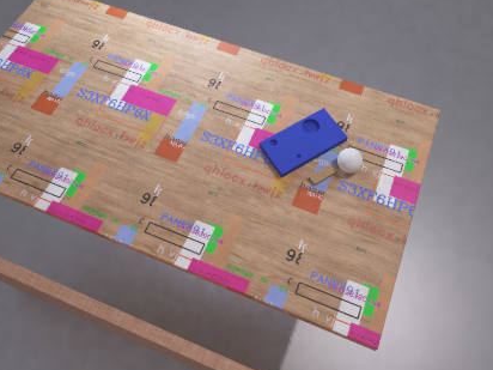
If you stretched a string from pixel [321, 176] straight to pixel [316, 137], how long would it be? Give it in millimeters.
100

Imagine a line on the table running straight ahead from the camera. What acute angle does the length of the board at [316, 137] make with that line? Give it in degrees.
64

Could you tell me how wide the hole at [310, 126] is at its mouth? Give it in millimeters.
42

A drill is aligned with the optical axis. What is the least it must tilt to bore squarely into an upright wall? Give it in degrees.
65

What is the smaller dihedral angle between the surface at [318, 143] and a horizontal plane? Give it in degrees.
0

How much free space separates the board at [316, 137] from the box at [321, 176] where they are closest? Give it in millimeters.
33

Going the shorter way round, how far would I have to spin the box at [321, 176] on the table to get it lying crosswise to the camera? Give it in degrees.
31

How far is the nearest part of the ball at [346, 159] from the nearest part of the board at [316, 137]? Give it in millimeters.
29

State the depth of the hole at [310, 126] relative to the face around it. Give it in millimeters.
12

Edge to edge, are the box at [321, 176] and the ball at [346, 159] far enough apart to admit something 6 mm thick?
Yes

